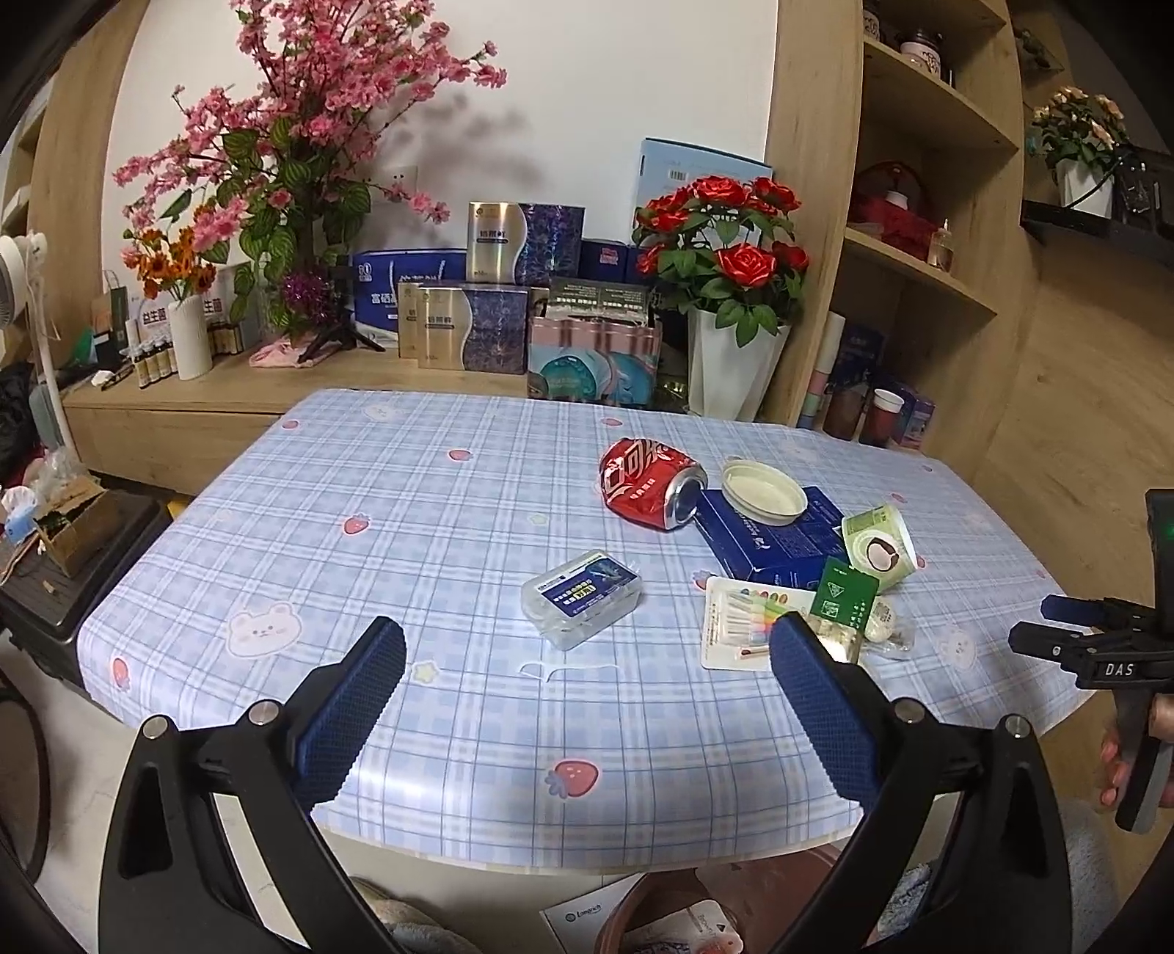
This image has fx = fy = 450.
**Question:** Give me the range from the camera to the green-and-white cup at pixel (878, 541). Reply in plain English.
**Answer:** Its depth is about 33.9 centimeters.

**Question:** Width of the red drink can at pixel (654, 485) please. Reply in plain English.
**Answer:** Roughly 10.3 centimeters.

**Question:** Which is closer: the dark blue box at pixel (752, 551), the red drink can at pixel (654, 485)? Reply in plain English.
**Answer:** It's the dark blue box.

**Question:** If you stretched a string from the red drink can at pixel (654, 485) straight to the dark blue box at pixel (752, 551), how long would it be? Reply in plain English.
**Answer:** My estimate is 12.5 centimeters.

